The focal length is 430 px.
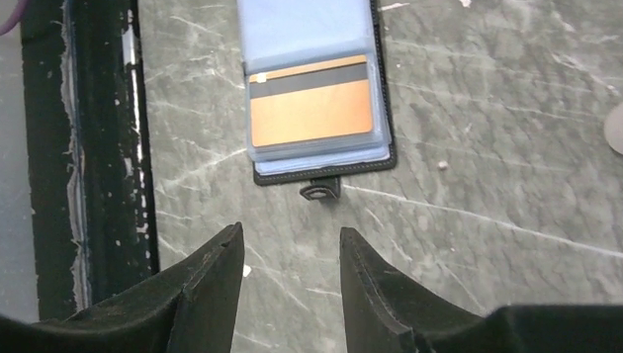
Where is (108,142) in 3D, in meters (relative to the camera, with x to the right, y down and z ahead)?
(-0.172, -0.028, 0.360)

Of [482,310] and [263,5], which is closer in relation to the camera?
[482,310]

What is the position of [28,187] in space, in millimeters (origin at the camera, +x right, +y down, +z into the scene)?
(-253, 10, 376)

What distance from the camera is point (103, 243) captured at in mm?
353

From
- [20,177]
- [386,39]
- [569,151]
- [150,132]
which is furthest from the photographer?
[20,177]

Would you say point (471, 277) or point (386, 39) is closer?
point (471, 277)

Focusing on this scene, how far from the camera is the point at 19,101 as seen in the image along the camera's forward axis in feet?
1.266

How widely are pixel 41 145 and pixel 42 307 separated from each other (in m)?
0.140

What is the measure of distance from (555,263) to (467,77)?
0.428ft

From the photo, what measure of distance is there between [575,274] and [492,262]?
47mm

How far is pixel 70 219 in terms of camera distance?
359mm

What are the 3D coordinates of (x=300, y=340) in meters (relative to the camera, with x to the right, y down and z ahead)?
(-0.008, 0.117, 0.304)

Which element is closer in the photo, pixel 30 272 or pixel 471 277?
pixel 471 277

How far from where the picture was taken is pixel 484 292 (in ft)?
0.901

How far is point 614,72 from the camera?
264mm

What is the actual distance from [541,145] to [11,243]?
1.426 ft

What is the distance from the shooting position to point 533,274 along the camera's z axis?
0.268 meters

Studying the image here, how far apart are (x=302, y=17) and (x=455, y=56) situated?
0.109 m

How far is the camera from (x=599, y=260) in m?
0.259

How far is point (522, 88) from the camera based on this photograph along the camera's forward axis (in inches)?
10.94

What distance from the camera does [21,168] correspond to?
0.379m

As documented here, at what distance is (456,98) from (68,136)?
31.6cm

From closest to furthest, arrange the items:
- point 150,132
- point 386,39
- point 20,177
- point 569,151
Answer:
point 569,151, point 386,39, point 150,132, point 20,177
